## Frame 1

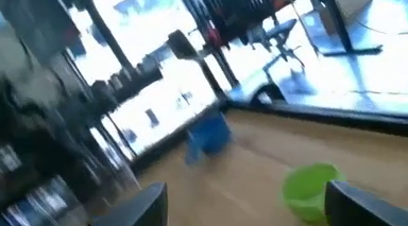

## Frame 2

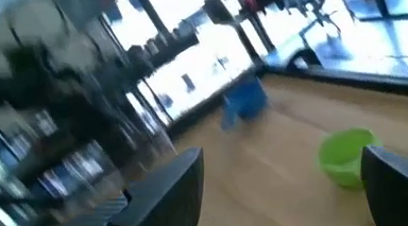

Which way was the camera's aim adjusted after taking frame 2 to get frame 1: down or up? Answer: up
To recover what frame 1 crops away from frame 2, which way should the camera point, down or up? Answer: down
